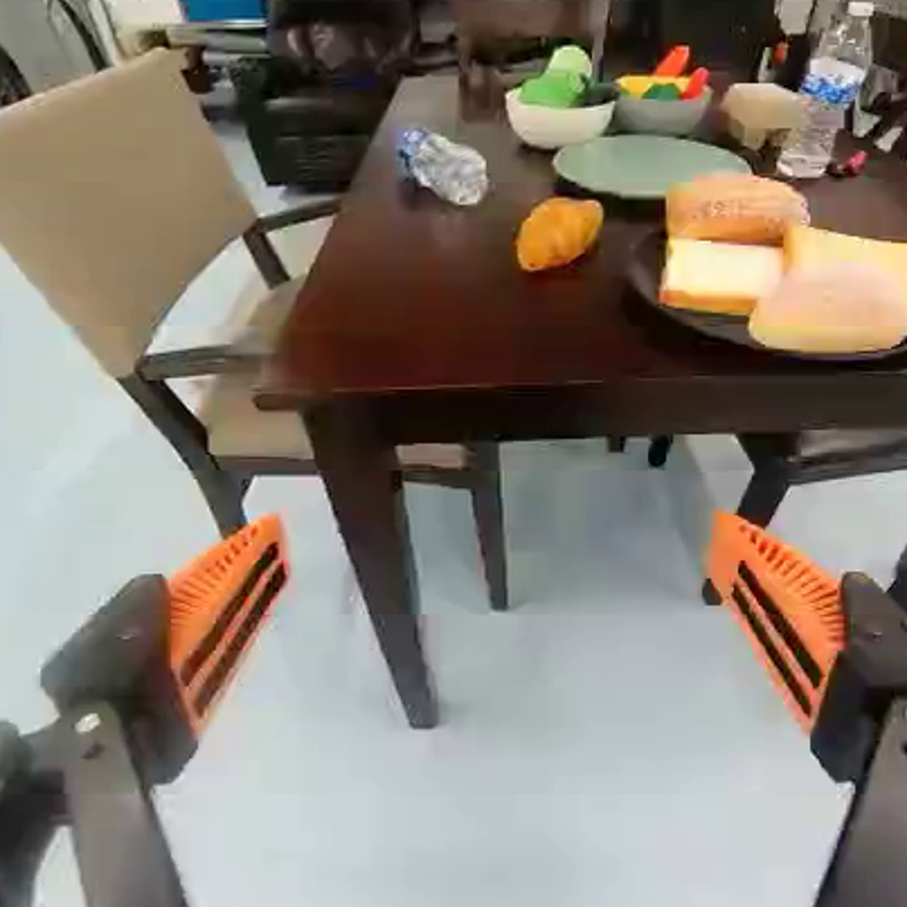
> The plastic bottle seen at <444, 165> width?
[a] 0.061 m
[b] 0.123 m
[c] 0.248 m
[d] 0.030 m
a
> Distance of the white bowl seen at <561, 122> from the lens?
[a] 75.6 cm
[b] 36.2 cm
a
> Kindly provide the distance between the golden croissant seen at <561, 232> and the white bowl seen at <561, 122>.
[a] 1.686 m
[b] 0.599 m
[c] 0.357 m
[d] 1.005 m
c
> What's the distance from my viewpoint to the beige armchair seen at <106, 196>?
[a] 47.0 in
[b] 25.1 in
b
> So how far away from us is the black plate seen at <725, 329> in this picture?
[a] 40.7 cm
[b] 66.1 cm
a
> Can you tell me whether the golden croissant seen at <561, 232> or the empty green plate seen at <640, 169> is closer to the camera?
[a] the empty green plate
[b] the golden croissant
b
